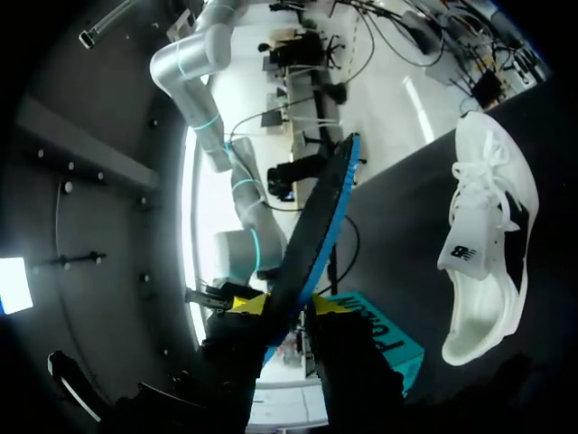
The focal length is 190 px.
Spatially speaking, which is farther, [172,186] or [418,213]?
[172,186]

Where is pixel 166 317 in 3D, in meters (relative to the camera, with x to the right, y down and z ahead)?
(-2.250, 1.751, 2.630)

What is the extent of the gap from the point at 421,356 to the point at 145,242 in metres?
3.523

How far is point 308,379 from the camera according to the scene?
255.1 cm

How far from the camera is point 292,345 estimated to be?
291.4 cm

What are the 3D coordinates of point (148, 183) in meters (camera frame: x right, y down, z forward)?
(-2.141, -0.574, 2.276)

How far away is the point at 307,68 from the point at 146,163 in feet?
11.245

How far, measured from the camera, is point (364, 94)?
170.2cm

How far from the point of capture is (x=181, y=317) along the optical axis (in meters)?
2.889

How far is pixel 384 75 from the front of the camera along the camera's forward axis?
1.240 m

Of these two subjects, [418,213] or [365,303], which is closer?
[418,213]

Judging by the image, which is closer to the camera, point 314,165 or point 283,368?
point 314,165

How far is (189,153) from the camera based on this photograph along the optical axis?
2.742 meters

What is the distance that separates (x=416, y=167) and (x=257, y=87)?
161.25 inches

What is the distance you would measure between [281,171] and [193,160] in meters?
1.840

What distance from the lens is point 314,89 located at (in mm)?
3292

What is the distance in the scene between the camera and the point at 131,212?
2203 mm

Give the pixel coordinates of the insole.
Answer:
(316, 218)
